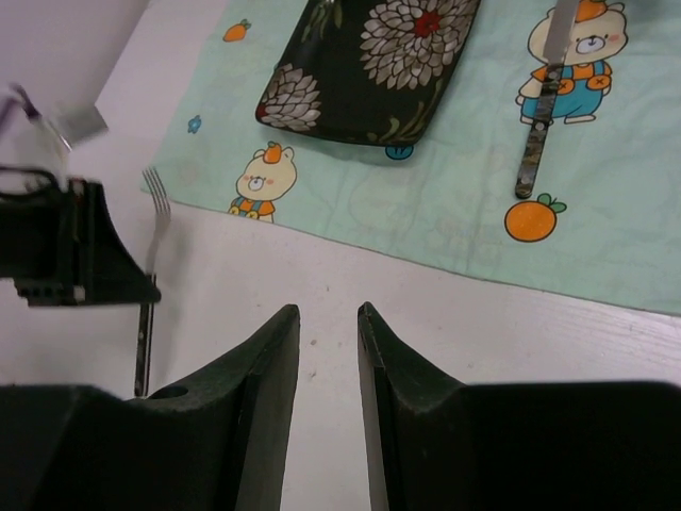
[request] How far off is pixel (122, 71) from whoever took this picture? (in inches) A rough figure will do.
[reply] 25
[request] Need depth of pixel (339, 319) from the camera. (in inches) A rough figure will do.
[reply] 14
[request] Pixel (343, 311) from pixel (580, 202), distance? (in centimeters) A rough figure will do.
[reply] 20
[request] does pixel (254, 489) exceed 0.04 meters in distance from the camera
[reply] yes
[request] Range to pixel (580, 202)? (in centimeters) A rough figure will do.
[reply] 29
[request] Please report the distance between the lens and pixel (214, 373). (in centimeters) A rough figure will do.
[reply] 9
